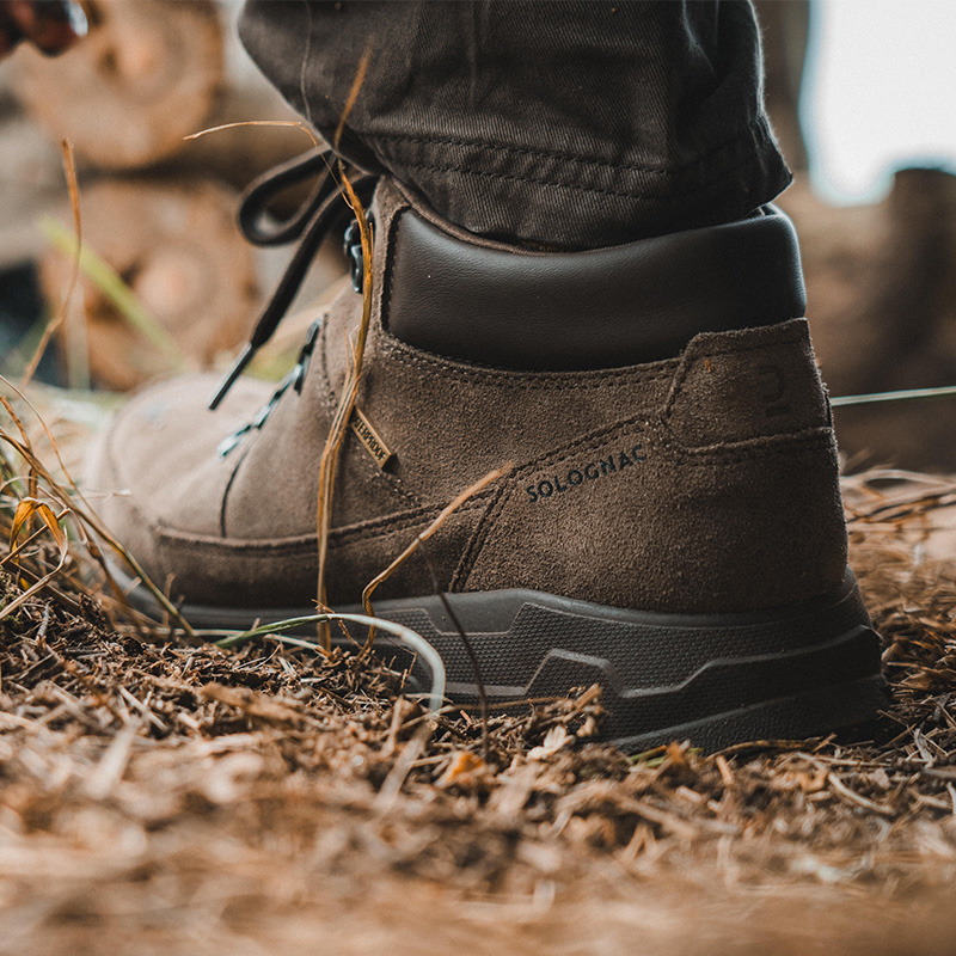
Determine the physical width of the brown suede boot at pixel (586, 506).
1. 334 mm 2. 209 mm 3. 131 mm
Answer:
3
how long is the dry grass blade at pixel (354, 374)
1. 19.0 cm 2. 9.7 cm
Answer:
1
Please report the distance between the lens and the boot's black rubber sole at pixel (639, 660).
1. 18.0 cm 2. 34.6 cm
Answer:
2
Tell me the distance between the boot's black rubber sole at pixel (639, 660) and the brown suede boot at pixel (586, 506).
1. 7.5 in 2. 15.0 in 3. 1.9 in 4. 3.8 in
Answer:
3
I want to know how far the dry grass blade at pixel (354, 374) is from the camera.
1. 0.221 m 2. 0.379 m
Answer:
2
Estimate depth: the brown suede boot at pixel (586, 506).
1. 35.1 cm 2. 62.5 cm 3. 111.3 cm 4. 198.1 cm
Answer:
1
